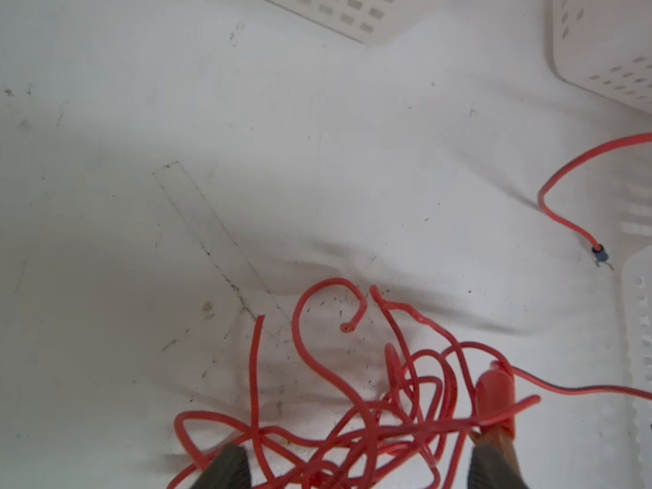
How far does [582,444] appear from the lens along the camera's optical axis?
19.7 cm

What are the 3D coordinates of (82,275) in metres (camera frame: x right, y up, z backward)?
(-0.093, -0.012, -0.155)

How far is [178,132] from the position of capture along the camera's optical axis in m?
0.173

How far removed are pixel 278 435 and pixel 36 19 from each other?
189mm

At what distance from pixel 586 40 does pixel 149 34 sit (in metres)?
0.231

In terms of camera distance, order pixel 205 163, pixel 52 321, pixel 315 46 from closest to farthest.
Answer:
pixel 52 321 < pixel 205 163 < pixel 315 46

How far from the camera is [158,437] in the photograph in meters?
0.151

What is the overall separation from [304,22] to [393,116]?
0.064 metres

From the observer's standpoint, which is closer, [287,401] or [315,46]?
[287,401]

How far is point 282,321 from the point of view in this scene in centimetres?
17.0

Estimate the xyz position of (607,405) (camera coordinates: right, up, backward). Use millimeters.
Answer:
(167, -89, -205)

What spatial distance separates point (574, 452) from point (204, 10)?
0.288 metres

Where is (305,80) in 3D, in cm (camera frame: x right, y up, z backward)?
(-1.0, 7.7, -19.3)

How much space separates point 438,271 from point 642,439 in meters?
0.155

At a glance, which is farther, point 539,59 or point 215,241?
point 539,59

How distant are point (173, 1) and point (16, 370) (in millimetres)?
157

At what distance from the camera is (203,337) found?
161 mm

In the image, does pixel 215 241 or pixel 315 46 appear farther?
pixel 315 46

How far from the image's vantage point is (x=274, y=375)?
165 millimetres

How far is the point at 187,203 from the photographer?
169mm

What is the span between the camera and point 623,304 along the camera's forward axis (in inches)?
8.67

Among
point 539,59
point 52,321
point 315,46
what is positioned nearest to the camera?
point 52,321

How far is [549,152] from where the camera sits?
0.227 m
